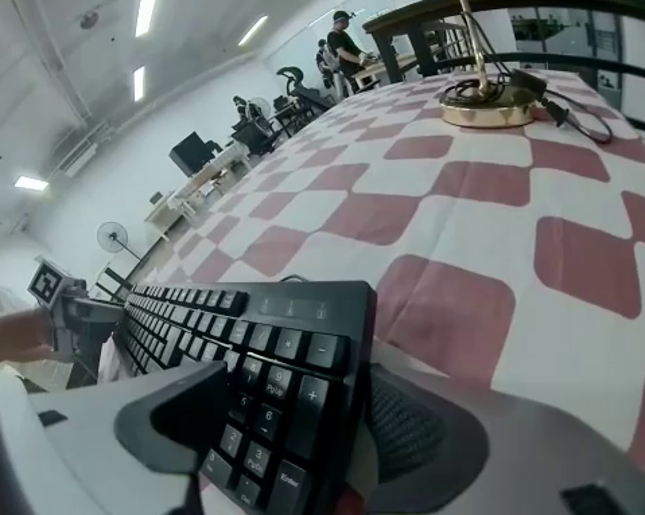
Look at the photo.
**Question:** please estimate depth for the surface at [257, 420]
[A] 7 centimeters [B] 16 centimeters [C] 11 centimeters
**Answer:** [A] 7 centimeters

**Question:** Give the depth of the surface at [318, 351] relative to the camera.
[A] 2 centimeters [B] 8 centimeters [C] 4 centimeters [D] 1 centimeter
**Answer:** [B] 8 centimeters

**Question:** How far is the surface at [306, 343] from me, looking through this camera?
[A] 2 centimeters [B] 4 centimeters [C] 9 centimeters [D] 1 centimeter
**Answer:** [C] 9 centimeters

